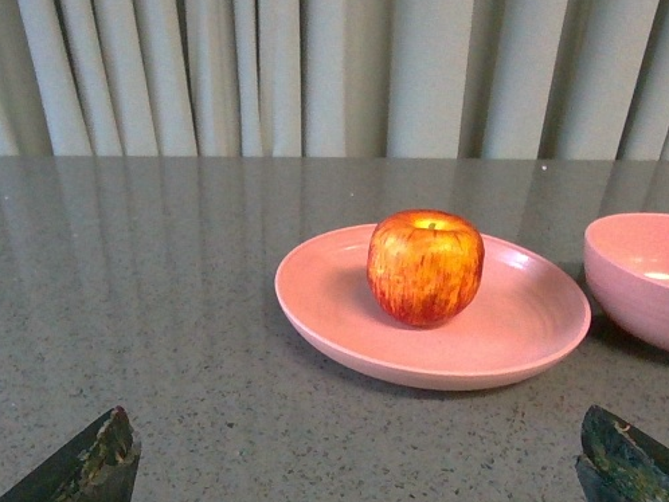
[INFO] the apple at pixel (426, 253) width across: 7cm
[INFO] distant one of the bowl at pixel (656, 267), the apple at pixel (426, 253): the bowl
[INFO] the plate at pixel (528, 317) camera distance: 35cm
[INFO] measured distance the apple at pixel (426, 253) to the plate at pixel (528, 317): 10cm
